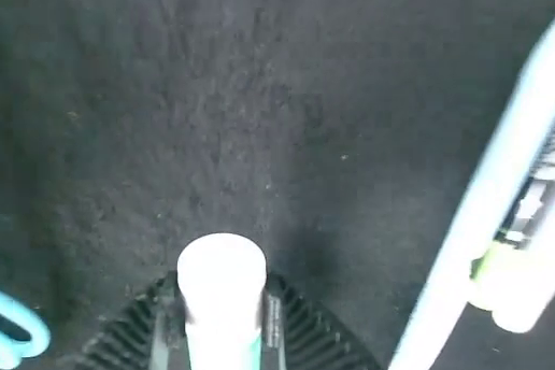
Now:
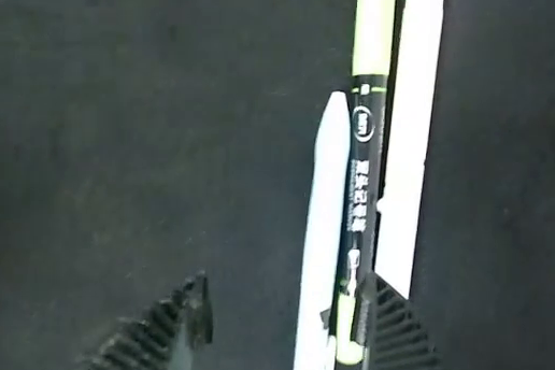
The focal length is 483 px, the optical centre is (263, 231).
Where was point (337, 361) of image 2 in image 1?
[468, 301]
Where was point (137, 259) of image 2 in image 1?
[269, 173]
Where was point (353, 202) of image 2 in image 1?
[553, 140]
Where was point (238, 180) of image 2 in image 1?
[409, 92]
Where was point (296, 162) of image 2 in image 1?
[489, 78]
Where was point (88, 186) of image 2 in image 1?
[224, 81]
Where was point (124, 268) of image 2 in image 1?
[253, 181]
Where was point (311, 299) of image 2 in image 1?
[465, 242]
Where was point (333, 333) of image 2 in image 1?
[476, 276]
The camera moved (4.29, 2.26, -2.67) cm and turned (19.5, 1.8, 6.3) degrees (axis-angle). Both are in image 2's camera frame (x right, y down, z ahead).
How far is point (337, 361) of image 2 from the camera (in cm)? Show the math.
Same point in image 1: (468, 301)
Lens distortion: small
Corrected for the turn = (468, 301) rotated by (-19.5, -1.8, -6.3) degrees = (488, 456)
Disparity in x = 488 − 337 = 151 px
Pixels from centre = 488 − 263 = 225 px
Depth = (focal length × move right − pixels from centre × move ahead) / disparity = (483 × 4.29 − 225 × (-2.67)) / 151 = (2072.07 − (-600.75)) / 151 = 2672.82 / 151 = 17.7 cm
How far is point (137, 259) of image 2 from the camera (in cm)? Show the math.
Same point in image 1: (269, 173)
Lens distortion: small
Corrected for the turn = (269, 173) rotated by (-19.5, -1.8, -6.3) degrees = (256, 340)
Disparity in x = 256 − 137 = 119 px
Pixels from centre = 256 − 263 = -7 px
Depth = (focal length × move right − pixels from centre × move ahead) / disparity = (483 × 4.29 − (-7) × (-2.67)) / 119 = (2072.07 − 18.69) / 119 = 2053.38 / 119 = 17.3 cm
